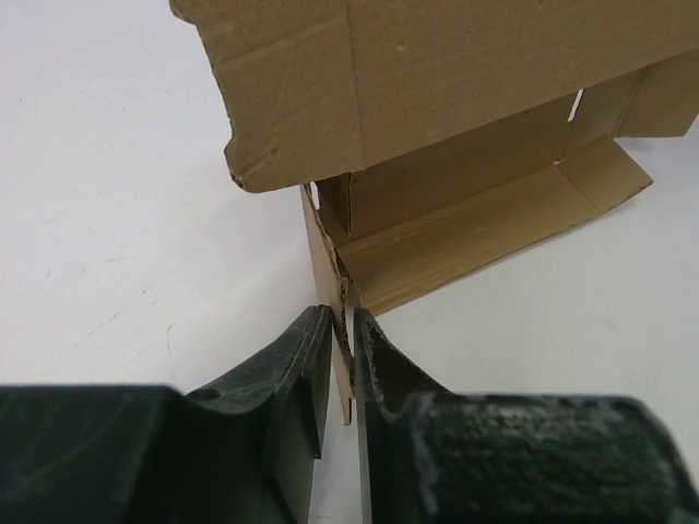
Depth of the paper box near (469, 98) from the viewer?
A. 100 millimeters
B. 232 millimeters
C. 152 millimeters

C

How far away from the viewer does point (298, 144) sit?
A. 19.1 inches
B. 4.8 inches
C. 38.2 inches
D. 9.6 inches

B

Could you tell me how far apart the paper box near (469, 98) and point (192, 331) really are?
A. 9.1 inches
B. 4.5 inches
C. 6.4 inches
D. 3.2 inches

C

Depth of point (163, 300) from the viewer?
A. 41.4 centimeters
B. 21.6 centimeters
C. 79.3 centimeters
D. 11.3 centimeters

B

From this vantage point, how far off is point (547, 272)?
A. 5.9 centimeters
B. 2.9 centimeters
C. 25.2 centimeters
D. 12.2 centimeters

C

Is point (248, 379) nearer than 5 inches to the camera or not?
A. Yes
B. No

A

